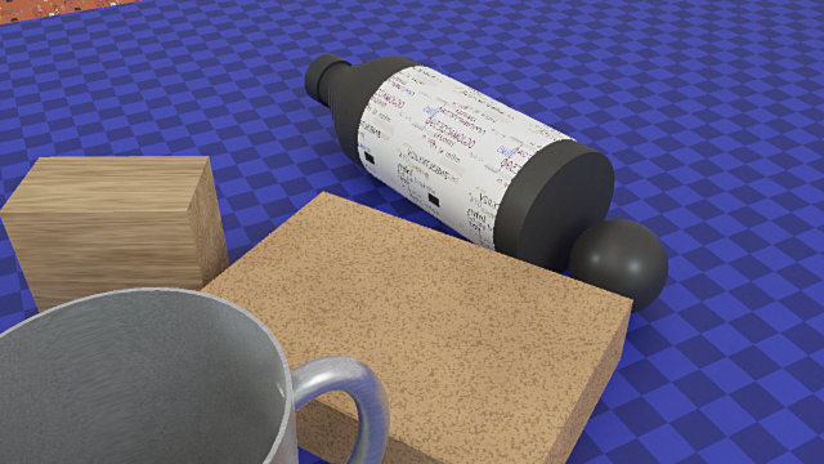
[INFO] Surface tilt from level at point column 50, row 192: 0°
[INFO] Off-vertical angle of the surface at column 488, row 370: 90°
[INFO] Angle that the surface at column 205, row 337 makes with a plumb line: 3°
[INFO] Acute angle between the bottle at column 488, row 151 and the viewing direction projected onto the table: 40°
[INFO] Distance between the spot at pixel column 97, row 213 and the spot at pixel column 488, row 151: 17 centimeters
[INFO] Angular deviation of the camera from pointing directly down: 53°
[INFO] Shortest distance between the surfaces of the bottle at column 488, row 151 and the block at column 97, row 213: 9 centimeters
